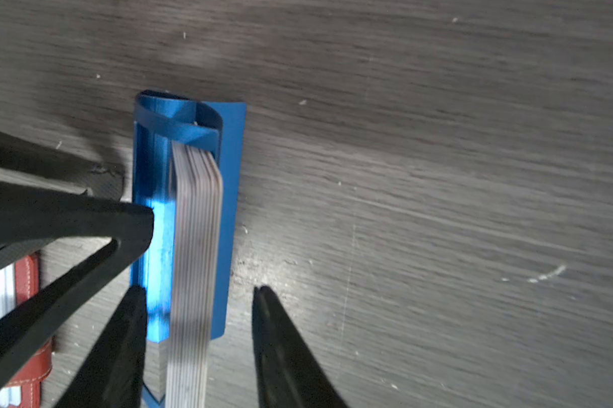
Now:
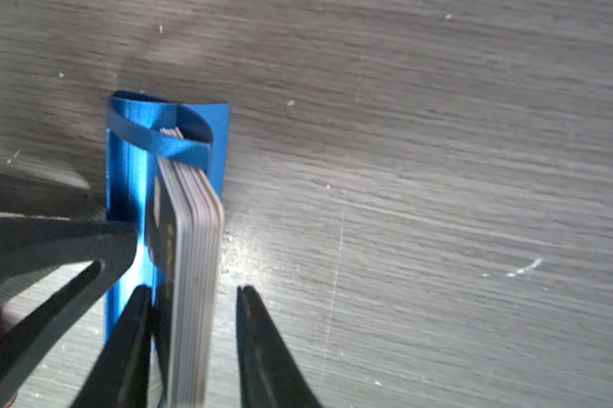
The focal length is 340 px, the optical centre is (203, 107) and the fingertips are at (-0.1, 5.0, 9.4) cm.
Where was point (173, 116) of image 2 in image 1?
[193, 111]
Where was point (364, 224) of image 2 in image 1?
[376, 221]
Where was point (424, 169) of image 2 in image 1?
[436, 168]
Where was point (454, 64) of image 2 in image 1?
[463, 65]
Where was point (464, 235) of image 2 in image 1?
[480, 237]
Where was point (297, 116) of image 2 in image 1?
[309, 114]
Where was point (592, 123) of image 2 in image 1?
[612, 125]
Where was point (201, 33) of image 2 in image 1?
[220, 38]
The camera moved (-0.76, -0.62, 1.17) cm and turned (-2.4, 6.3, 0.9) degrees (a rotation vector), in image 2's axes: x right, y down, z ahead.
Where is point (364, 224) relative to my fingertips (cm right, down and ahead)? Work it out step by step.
In image 1: (376, 221)
Lens distortion: small
With the camera's turn undone = (376, 221) rotated by (2.4, -6.3, -0.9) degrees = (331, 198)
Shift in x = 331 − 364 = -33 px
Pixels from centre = 331 − 203 = 128 px
Depth = (focal length × move right − pixels from centre × move ahead) / shift = (340 × (-0.76) − 128 × 1.17) / (-33) = (-258.4 − 149.76) / (-33) = -408.16 / (-33) = 12.4 cm
Right of the camera ≈ 5.9 cm
Down from the camera ≈ 4.0 cm
From the fingertips = (right, down, depth) − fingertips = (5.9, 4.0, 12.4) − (-0.1, 5.0, 9.4) = (6.0, -1.0, 3.0) cm
If I closed now, would that point be between the fingertips? no
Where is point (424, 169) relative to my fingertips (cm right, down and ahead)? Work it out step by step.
In image 1: (436, 168)
Lens distortion: small
With the camera's turn undone = (436, 168) rotated by (2.4, -6.3, -0.9) degrees = (384, 147)
Shift in x = 384 − 424 = -40 px
Pixels from centre = 384 − 203 = 181 px
Depth = (focal length × move right − pixels from centre × move ahead) / shift = (340 × (-0.76) − 181 × 1.17) / (-40) = (-258.4 − 211.77) / (-40) = -470.17 / (-40) = 11.8 cm
Right of the camera ≈ 7.7 cm
Down from the camera ≈ 2.0 cm
From the fingertips = (right, down, depth) − fingertips = (7.7, 2.0, 11.8) − (-0.1, 5.0, 9.4) = (7.8, -3.0, 2.4) cm
If I closed now, would that point be between the fingertips? no
